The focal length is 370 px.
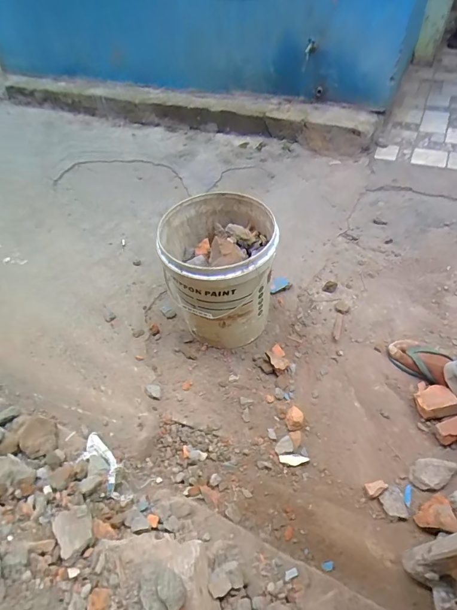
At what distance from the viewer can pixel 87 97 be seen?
192.5 cm

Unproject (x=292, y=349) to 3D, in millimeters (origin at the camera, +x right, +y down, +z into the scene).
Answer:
(196, 135, 1128)

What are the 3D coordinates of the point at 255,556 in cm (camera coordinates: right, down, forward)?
(4.7, 44.9, 65.4)

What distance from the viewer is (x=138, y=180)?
169.5 cm

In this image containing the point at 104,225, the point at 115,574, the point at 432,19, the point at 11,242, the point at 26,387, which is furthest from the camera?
the point at 432,19

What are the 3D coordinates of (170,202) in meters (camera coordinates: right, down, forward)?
(-0.256, -0.451, 1.612)

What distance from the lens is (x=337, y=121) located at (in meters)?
1.650

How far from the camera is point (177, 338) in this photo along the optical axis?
116.4 centimetres

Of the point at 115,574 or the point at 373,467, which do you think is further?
the point at 373,467

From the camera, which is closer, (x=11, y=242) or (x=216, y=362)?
(x=216, y=362)

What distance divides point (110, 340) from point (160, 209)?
25.80 inches

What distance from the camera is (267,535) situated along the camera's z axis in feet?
2.688

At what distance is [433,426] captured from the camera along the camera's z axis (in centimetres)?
94.2

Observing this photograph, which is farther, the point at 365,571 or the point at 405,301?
the point at 405,301

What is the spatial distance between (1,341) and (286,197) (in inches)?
48.75

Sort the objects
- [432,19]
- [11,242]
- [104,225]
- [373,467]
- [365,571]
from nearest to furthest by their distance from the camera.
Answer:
[365,571]
[373,467]
[11,242]
[104,225]
[432,19]

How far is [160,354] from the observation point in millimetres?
1128

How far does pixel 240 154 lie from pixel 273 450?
56.24 inches

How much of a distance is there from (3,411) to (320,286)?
3.302 ft

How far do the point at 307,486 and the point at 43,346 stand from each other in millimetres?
878

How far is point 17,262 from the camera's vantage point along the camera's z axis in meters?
1.371

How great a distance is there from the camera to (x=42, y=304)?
126.8cm

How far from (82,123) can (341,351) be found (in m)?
1.828
